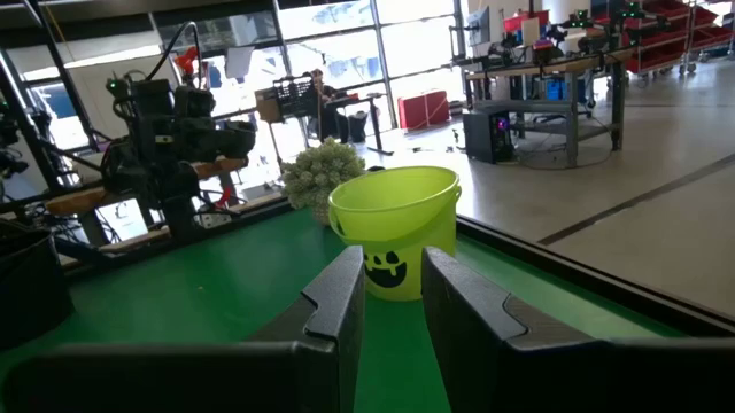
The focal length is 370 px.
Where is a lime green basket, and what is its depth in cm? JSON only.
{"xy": [404, 217], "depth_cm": 32.2}
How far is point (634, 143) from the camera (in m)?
3.09
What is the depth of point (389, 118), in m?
3.70
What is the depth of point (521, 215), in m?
2.33
